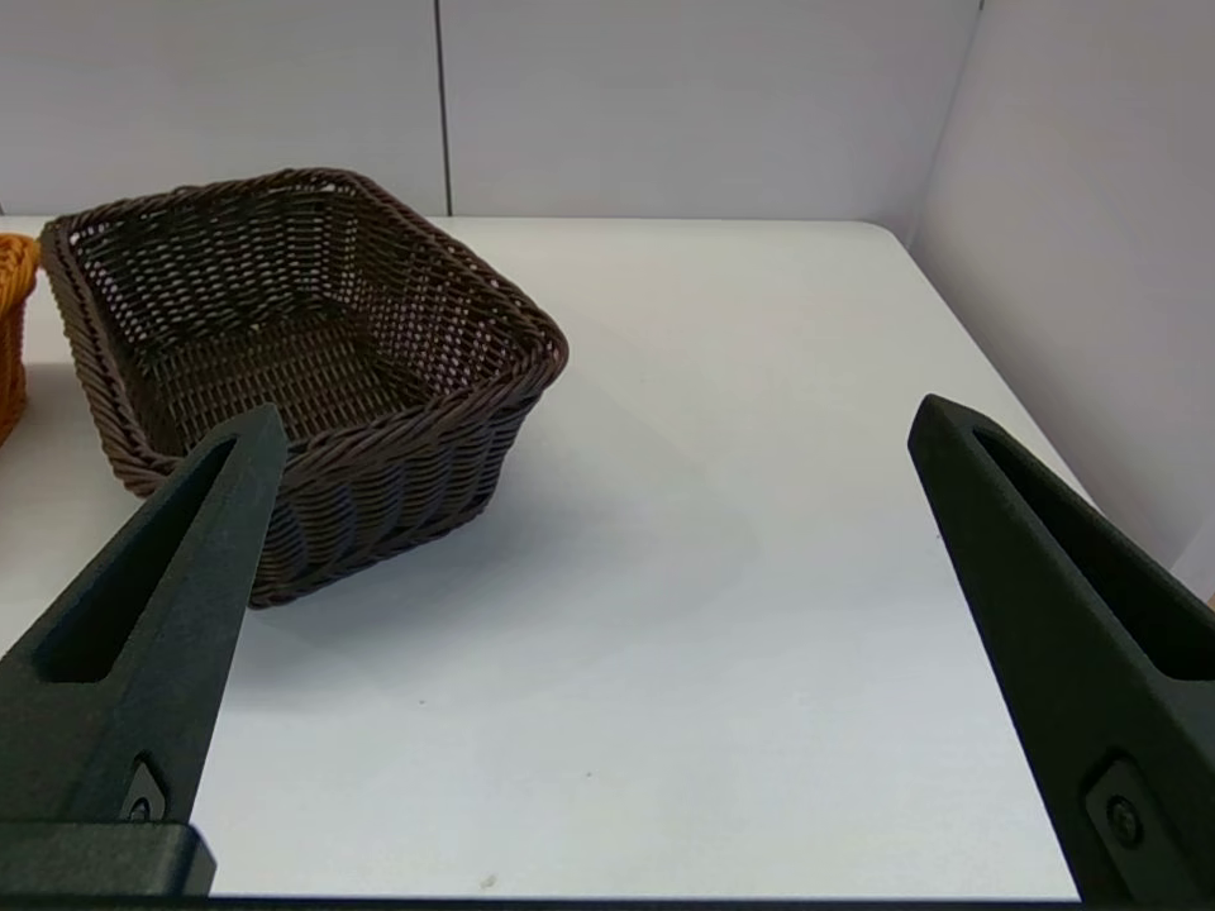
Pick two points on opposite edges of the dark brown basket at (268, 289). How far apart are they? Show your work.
Real size ≈ 20.3 cm
Edge pixels: (100, 435), (516, 288)
Size in the image = √((516 − 100)² + (435 − 288)²) = 441 px
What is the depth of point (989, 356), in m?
0.602
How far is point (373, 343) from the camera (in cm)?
50.8
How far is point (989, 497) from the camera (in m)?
0.102
